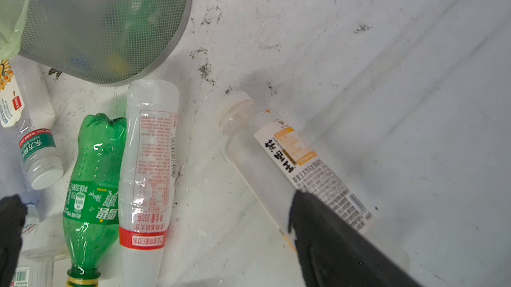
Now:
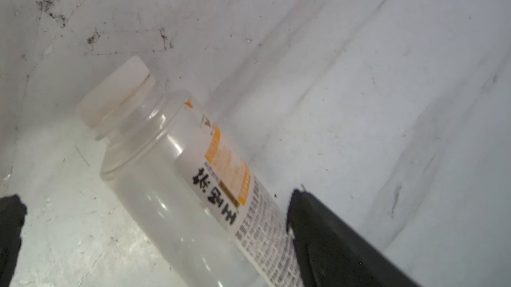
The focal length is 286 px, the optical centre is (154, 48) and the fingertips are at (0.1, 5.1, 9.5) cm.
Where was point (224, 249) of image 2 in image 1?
[283, 182]
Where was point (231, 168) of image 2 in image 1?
[295, 146]
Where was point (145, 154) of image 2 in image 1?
[241, 134]
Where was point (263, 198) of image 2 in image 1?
[322, 171]
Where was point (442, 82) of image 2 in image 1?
out of view
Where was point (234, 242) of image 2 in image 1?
[290, 181]
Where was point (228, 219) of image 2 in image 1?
[287, 169]
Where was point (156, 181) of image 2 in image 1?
[248, 148]
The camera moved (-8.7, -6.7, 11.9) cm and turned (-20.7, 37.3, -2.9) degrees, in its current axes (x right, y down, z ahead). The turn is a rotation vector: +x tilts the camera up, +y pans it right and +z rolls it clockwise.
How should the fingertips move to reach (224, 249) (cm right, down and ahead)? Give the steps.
Match in image 1: (283, 182)
Lens distortion: small
Without the rotation = (283, 182) rotated by (20.7, -37.3, 2.9) degrees = (80, 64)
Disparity in y = 64 - 249 = -185 px
Pixels from centre = 64 - 48 = 16 px
Depth = (focal length * move down - pixels from centre * move ahead) / disparity = (286 * (-6.7) - 16 * 11.9) / (-185) = (-1916.2 - 190.4) / (-185) = -2106.6 / (-185) = 11.4 cm
Right of the camera: about 2.8 cm
Down from the camera: about 7.5 cm
Offset = (right, down, depth) - fingertips = (2.8, 7.5, 11.4) - (0.1, 5.1, 9.5) = (2.7, 2.4, 1.9) cm
Between the fingers? no
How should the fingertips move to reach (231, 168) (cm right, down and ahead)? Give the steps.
Match in image 1: (295, 146)
Lens distortion: small
Without the rotation = (295, 146) rotated by (20.7, -37.3, 2.9) degrees = (92, 34)
Disparity in x = 92 - 231 = -139 px
Pixels from centre = 92 - 154 = -62 px
Depth = (focal length * move right - pixels from centre * move ahead) / disparity = (286 * (-8.7) - (-62) * 11.9) / (-139) = (-2488.2 - (-737.8)) / (-139) = -1750.4 / (-139) = 12.6 cm
Right of the camera: about 3.4 cm
Down from the camera: about 5.0 cm
Offset = (right, down, depth) - fingertips = (3.4, 5.0, 12.6) - (0.1, 5.1, 9.5) = (3.3, -0.1, 3.1) cm
Between the fingers? no
